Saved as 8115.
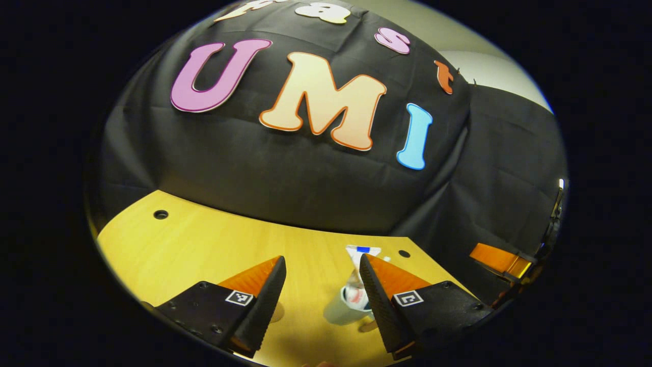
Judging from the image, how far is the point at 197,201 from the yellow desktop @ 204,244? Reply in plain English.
Taking depth into account, the point at 197,201 and the yellow desktop @ 204,244 are 20.7 cm apart.

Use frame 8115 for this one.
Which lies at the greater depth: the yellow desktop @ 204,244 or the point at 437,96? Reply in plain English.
Depth comparison of the yellow desktop @ 204,244 and the point at 437,96: the farther is the point at 437,96.

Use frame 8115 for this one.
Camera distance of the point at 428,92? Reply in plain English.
The depth at the point at 428,92 is 47.9 cm.

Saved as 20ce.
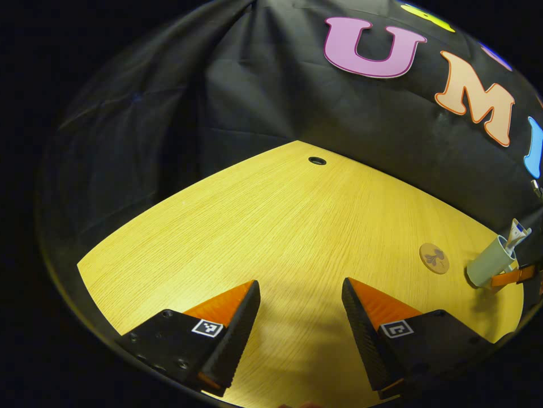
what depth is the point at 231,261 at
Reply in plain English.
The distance between the lens and the point at 231,261 is 19.9 cm.

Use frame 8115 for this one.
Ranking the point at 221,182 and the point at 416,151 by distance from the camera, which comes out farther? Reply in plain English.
When the point at 221,182 and the point at 416,151 are compared by camera distance, the farther is the point at 416,151.

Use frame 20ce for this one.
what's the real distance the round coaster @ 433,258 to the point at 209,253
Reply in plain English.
The direct distance between the round coaster @ 433,258 and the point at 209,253 works out to 35.6 cm.

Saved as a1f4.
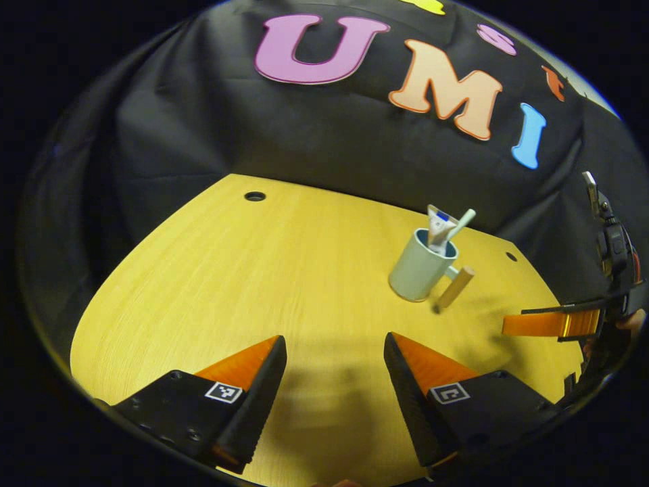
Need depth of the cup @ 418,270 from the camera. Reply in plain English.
Relative to the camera, the cup @ 418,270 sits at a depth of 27.5 cm.

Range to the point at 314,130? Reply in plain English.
Along the camera's viewing axis, the point at 314,130 is 42.5 cm out.

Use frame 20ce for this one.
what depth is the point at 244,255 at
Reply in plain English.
The point at 244,255 is at a depth of 20.9 cm.

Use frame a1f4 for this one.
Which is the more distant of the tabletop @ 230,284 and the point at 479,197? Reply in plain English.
Between the tabletop @ 230,284 and the point at 479,197, the more distant from the lens is the point at 479,197.

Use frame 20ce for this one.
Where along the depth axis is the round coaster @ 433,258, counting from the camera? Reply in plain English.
The distance between the lens and the round coaster @ 433,258 is 20.7 cm.

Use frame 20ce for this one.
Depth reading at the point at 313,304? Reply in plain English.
The distance from the camera to the point at 313,304 is 16.1 cm.

